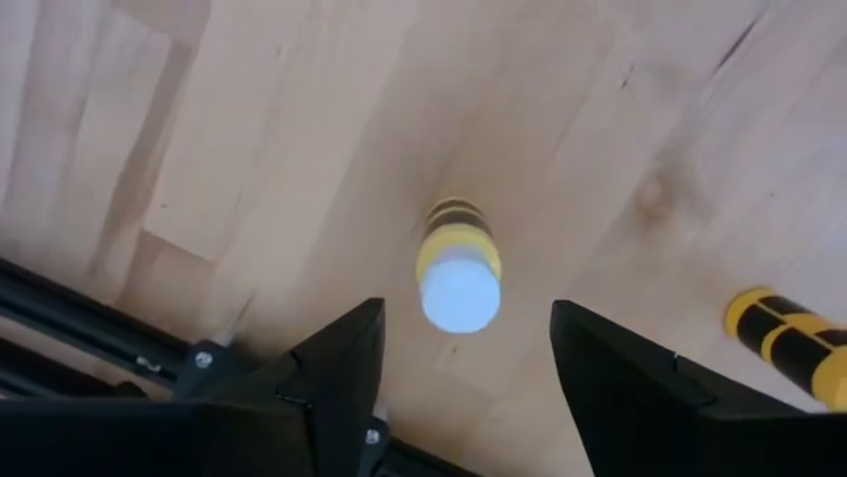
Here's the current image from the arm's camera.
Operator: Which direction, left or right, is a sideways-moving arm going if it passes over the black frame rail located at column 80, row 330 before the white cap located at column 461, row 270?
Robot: right
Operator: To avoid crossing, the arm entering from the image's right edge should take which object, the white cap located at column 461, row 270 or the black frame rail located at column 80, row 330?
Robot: the white cap
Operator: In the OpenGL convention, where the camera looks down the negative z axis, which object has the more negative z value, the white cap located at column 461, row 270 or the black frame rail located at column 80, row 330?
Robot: the black frame rail
